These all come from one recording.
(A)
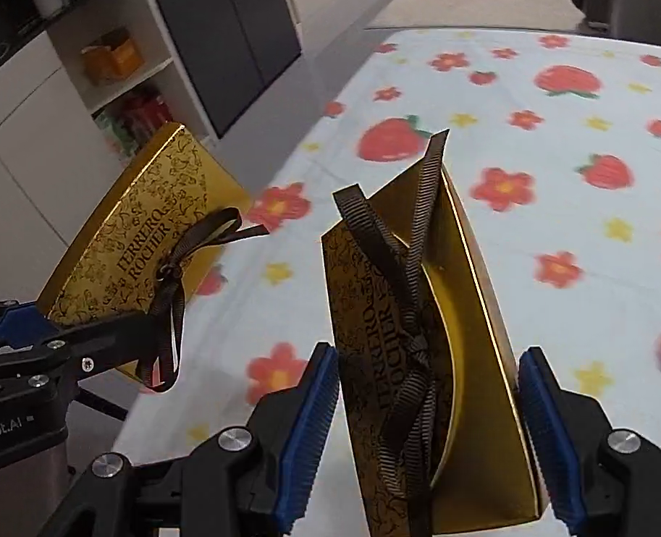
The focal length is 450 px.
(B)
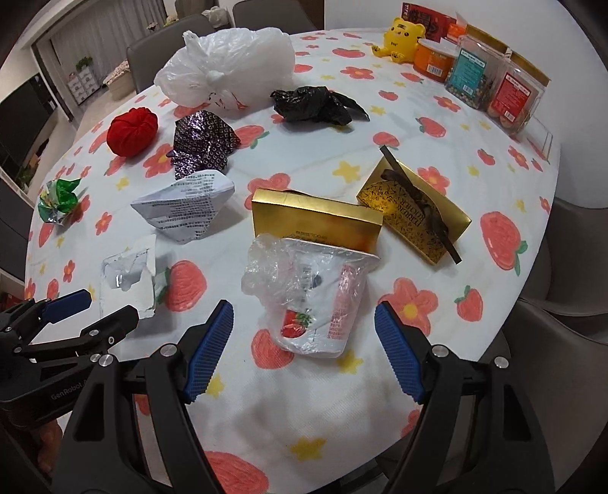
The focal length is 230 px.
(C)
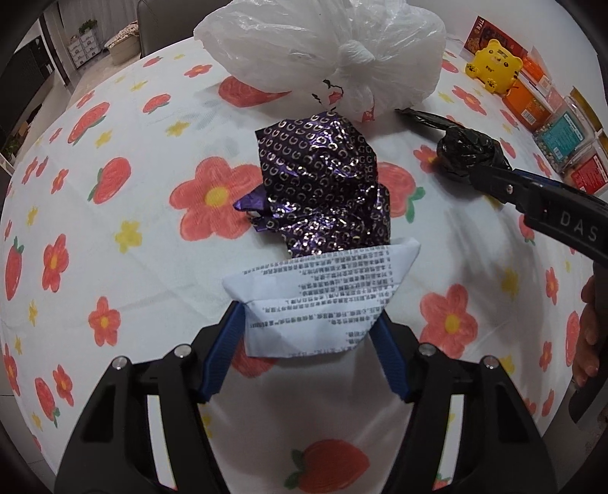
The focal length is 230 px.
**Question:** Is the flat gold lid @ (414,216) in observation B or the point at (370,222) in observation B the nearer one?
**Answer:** the point at (370,222) in observation B

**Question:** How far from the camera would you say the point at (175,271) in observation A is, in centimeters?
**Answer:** roughly 17.9 centimetres

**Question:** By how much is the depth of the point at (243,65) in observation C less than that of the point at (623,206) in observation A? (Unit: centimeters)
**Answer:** 17.2 centimetres

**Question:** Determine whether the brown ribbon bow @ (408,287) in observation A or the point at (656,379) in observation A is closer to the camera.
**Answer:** the brown ribbon bow @ (408,287) in observation A

